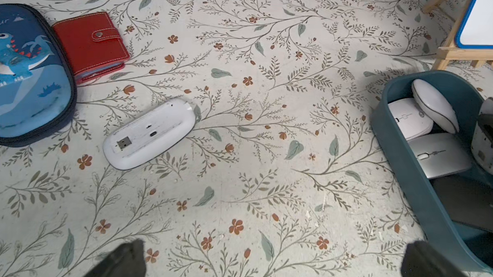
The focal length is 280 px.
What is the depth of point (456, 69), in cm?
52.4
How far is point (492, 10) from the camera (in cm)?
40.1
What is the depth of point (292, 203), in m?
0.346
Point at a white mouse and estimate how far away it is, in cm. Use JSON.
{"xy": [429, 97], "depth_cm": 39.2}
